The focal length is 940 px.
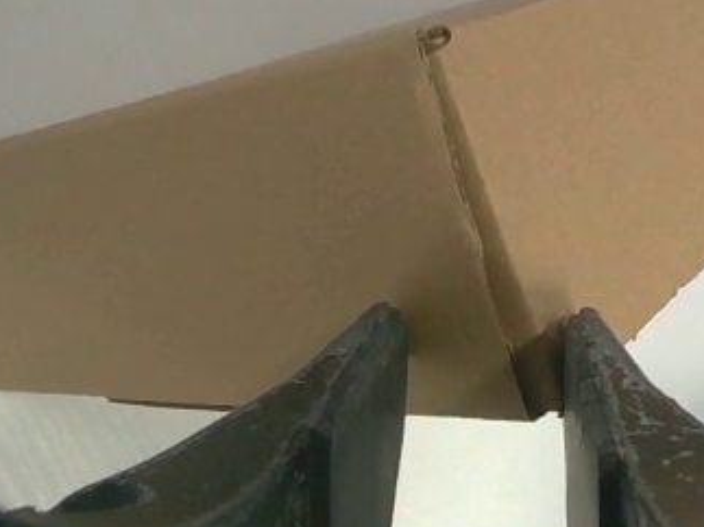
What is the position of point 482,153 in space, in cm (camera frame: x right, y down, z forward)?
(1.9, -1.6, 13.2)

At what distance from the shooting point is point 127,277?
197mm

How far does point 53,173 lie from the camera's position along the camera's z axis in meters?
0.202

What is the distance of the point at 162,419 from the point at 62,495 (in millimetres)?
36

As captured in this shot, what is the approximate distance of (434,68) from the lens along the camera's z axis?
130mm

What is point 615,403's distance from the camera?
0.098 metres

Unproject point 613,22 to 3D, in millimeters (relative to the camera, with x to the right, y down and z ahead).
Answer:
(47, -43, 163)

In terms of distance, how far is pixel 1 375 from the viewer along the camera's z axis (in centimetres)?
25.5

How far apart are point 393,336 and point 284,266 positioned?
0.126 feet

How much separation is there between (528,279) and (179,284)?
75 millimetres

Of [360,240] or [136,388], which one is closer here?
[360,240]

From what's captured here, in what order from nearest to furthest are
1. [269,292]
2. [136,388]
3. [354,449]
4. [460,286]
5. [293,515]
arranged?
[293,515], [354,449], [460,286], [269,292], [136,388]

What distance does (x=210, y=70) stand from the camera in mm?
318

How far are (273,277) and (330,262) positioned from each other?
0.015 m

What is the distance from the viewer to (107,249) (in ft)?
0.650

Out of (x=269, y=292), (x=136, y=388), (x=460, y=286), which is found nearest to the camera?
(x=460, y=286)

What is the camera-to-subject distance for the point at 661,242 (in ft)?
0.551

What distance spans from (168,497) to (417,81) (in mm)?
73

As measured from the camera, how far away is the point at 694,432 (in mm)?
90

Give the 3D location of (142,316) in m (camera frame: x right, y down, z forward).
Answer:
(-0.041, 0.010, 0.199)

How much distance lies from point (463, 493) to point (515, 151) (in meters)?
0.285

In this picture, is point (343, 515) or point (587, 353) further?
point (587, 353)
